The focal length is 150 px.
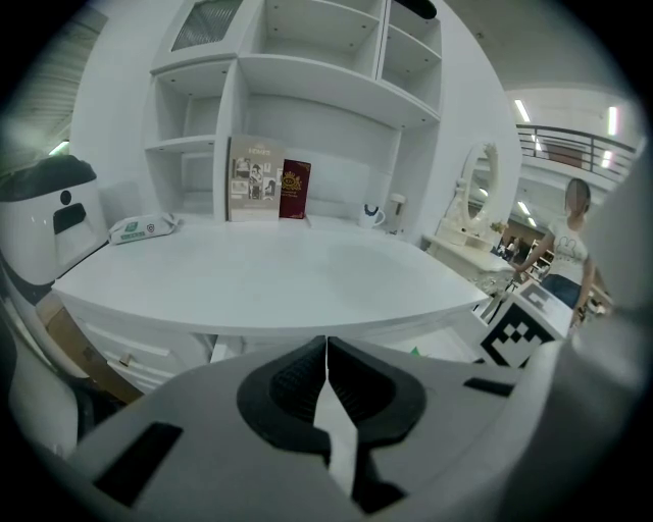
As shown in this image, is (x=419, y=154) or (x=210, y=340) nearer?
(x=210, y=340)

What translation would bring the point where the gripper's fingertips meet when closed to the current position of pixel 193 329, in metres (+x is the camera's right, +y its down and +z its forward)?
(-0.151, 0.021, 0.019)

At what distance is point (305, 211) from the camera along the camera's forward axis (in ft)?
2.23

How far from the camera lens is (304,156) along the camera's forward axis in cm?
58.1

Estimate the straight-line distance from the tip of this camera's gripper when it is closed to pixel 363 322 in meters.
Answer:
0.09

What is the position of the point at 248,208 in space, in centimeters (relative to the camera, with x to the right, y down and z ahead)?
(-25.6, -17.7, 47.0)

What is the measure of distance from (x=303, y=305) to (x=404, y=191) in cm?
68.2

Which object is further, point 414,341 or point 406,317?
point 414,341

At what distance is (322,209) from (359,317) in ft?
1.97

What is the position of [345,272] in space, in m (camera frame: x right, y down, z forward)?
(0.038, 0.022, 0.287)

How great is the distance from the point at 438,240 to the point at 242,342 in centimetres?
110.7

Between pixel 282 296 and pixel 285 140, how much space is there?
0.65 meters

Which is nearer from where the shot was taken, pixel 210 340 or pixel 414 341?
pixel 210 340

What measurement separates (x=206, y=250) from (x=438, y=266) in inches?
24.10

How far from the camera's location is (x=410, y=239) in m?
0.61

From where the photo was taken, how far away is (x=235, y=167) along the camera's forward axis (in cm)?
39.1

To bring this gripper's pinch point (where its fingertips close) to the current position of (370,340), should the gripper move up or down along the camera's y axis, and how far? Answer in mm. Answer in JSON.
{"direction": "down", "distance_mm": 117}

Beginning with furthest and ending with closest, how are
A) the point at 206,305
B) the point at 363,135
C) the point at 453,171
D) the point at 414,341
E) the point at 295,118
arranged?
1. the point at 453,171
2. the point at 363,135
3. the point at 295,118
4. the point at 414,341
5. the point at 206,305

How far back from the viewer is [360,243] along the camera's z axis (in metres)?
0.47

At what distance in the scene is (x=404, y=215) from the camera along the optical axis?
0.62 m

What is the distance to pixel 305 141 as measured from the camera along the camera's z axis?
550 millimetres

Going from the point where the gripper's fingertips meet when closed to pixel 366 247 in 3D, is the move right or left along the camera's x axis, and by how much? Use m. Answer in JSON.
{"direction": "right", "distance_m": 0.113}

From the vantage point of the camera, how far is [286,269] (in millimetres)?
261

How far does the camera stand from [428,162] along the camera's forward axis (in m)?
0.47

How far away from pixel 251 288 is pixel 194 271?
0.358 feet

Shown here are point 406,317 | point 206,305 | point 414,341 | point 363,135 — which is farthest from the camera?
point 363,135

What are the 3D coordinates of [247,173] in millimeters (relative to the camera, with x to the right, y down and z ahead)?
(-244, -276, 417)
